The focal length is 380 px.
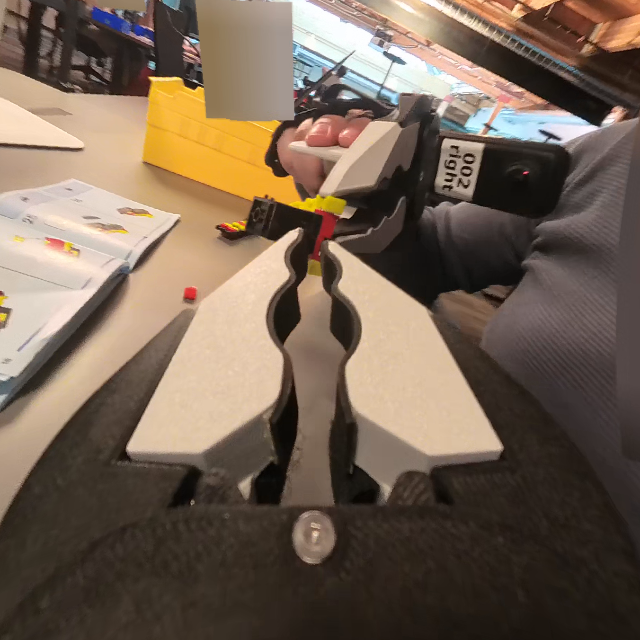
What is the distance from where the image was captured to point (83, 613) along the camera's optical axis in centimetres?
4.8

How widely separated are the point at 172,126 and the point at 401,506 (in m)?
0.52

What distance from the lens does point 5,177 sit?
304 mm

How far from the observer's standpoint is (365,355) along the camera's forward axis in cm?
8.5

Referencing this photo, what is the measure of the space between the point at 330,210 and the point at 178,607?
126 millimetres

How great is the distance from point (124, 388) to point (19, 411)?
0.12m

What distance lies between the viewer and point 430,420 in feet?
0.24

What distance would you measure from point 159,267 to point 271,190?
0.921ft

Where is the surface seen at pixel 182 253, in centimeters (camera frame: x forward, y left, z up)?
(32.4, 11.9, 6.0)

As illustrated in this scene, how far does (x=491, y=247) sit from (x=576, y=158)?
0.369 ft

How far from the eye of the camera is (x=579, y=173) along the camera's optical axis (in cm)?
32.8

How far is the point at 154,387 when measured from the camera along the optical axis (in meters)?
0.08

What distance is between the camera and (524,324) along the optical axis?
31.1 cm

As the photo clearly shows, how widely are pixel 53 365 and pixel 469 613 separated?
0.651 ft

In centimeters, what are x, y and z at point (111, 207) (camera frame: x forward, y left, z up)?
(33.2, 18.7, 10.4)

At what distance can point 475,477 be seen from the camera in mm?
65

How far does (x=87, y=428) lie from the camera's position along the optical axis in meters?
0.07

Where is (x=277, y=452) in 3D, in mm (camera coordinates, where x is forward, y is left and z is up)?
(77, 8, -24)
